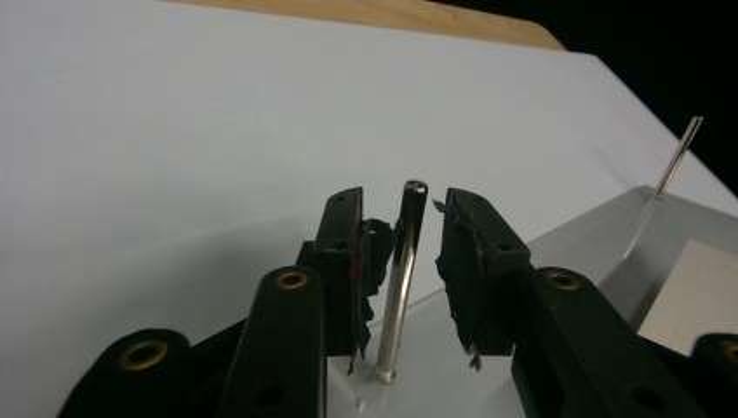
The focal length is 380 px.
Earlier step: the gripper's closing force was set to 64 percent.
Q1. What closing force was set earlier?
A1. 64 percent

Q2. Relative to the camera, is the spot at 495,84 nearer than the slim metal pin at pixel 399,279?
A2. no

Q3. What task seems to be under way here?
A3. The gripper seems to be lining up with an upright metal rod, perhaps to grasp it or to place something on it.

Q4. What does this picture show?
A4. A black robot gripper with worn pads is open around an upright shiny metal rod on a clear base, with a second rod further back on a white surface.

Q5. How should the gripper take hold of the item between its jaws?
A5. Close evenly and gently from both sides.

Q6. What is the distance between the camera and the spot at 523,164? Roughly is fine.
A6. Roughly 0.26m.

